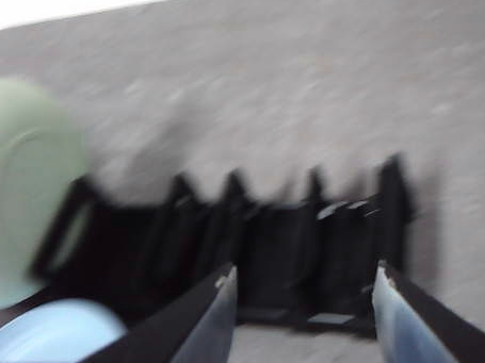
**If the goal is to get the blue plate at pixel (43, 333) farther from the photo's vertical midline, should I tap its right or left side?**
right

**Would the horizontal pixel coordinate of the centre be larger than that of the green plate at pixel (6, 191)?**
yes

